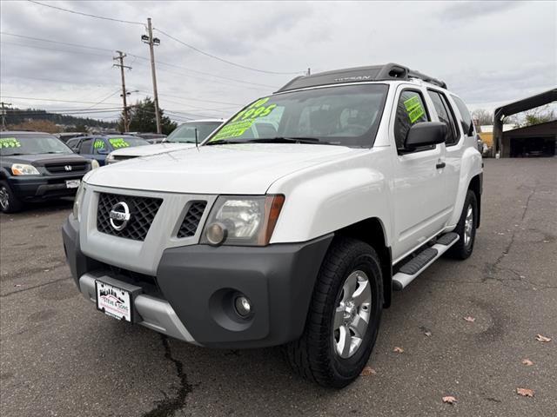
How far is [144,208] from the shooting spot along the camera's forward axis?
82.9 inches

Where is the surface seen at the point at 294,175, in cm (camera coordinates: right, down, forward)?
(8, -16, 196)

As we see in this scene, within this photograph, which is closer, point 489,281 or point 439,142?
point 439,142

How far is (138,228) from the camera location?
212cm

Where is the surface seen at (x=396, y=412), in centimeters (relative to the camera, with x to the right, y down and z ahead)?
(61, 105, 215)

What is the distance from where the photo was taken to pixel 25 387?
243 cm

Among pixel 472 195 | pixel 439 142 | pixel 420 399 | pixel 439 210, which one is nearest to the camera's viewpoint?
pixel 420 399

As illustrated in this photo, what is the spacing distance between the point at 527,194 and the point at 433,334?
28.2 ft

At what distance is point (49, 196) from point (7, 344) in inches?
229

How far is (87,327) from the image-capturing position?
125 inches

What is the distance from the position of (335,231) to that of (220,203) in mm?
600

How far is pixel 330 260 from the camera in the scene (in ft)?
6.83

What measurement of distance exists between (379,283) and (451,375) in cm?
68

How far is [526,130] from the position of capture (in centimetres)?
3114

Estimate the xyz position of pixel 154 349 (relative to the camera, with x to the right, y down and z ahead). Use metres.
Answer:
(-0.84, 0.96, 2.81)

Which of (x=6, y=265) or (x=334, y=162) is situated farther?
(x=6, y=265)

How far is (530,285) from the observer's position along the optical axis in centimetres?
388

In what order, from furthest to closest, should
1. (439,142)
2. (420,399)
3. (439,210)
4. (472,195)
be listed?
(472,195), (439,210), (439,142), (420,399)

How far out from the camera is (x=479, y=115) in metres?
73.6

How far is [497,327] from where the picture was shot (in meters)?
3.06

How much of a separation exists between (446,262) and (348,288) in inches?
108

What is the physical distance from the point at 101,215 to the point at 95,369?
1.01m

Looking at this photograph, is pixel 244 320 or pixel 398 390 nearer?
pixel 244 320
